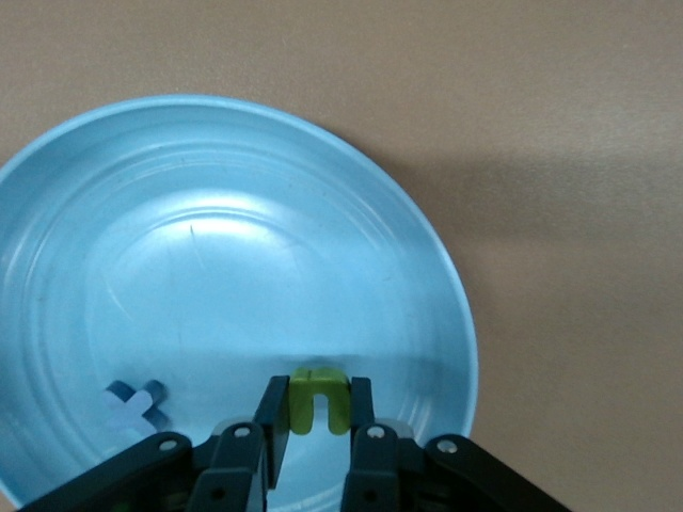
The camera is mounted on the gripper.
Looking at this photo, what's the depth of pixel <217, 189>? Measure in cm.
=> 15.6
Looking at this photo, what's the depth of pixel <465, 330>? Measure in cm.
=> 14.4
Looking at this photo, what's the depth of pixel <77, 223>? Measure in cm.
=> 15.9
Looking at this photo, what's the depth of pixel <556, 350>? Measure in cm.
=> 17.0
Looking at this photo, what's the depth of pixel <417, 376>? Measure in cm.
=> 16.3
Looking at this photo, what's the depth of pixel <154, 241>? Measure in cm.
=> 16.3
